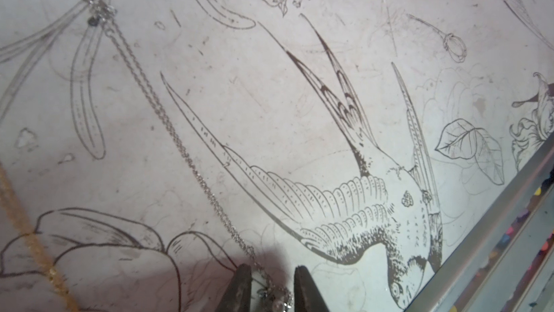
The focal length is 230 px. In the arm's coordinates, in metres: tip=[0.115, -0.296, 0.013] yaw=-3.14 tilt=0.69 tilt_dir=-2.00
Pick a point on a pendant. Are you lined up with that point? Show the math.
Pendant: pixel (278, 303)
Where the gripper would land if lowered vertically: (269, 272)
Offset right in the image: about 0.004 m
Offset up in the image: about -0.013 m
Image right, in the arm's axes = (cos(yaw), sin(yaw)) = (cos(-3.14), sin(-3.14)) = (-1.000, -0.002)
Image up, in the arm's axes = (-sin(yaw), cos(yaw)) = (0.002, -1.000)
Move = offset right * image right + offset up * image up = 0.004 * (-1.000, -0.002) + (-0.013) * (0.002, -1.000) = (-0.004, 0.013) m
Target = tip + move = (0.115, -0.296) + (-0.004, 0.013) = (0.111, -0.283) m
Length of the move = sqrt((-0.004)^2 + 0.013^2) = 0.014 m
Lined up (within 0.02 m)? 0.014 < 0.02, so yes
